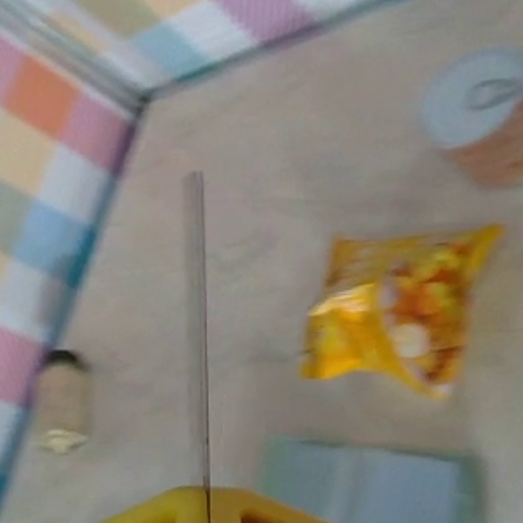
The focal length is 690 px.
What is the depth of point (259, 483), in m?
0.515
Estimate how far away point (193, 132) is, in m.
0.823
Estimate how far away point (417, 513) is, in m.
0.405
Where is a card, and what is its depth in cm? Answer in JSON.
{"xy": [198, 339], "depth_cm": 64.3}
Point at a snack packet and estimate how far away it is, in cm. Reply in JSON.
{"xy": [398, 306], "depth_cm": 41.2}
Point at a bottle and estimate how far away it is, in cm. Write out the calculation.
Pixel: (63, 403)
Opposite edges: (61, 350), (61, 454)
Apparent size = 454 - 350 = 104 px
Real size ≈ 11.3 cm
Depth = focal length × real size / apparent size = 690 × 11.3 / 104 = 75.0 cm
